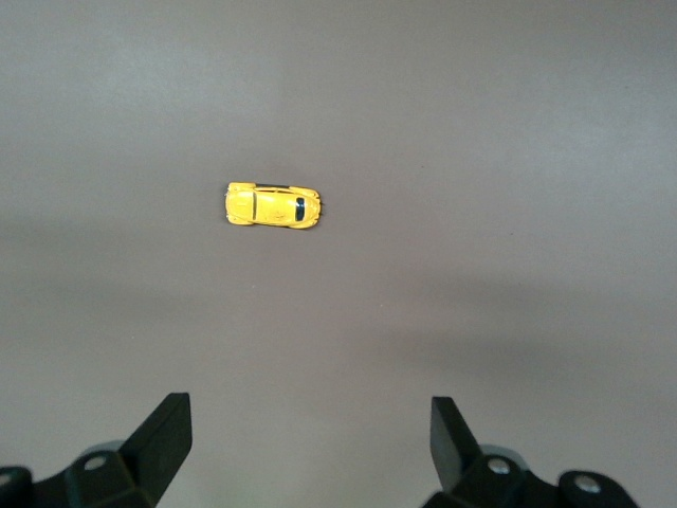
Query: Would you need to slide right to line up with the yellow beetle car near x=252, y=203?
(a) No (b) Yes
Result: (a)
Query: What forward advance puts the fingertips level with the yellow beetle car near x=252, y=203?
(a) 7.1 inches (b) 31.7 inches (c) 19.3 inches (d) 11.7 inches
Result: (d)
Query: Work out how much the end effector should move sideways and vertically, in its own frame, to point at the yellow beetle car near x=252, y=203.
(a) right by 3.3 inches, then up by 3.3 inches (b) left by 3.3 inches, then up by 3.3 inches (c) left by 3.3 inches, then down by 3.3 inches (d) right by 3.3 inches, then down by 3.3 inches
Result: (b)
